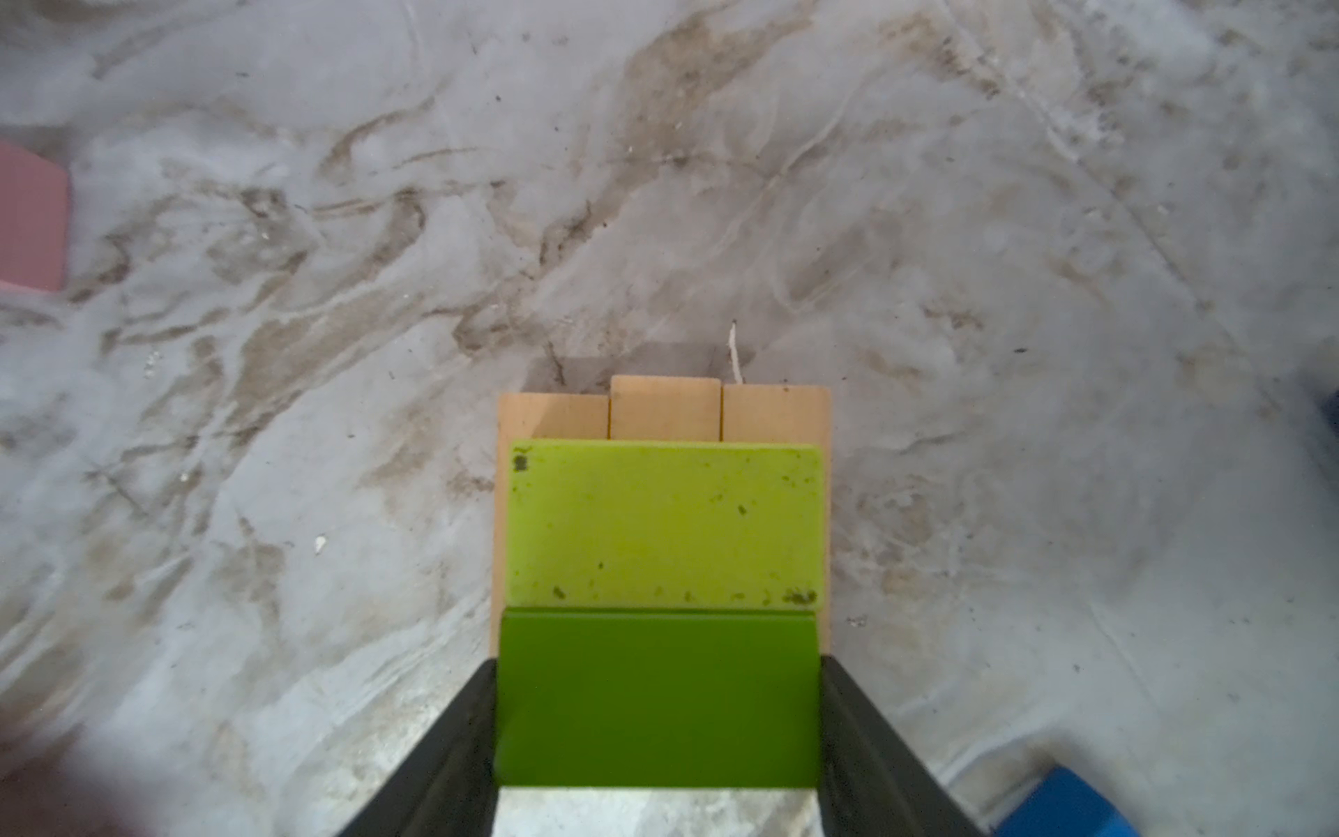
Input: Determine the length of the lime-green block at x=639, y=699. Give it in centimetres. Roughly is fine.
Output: about 6 centimetres
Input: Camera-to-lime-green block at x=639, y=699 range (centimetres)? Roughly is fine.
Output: about 9 centimetres
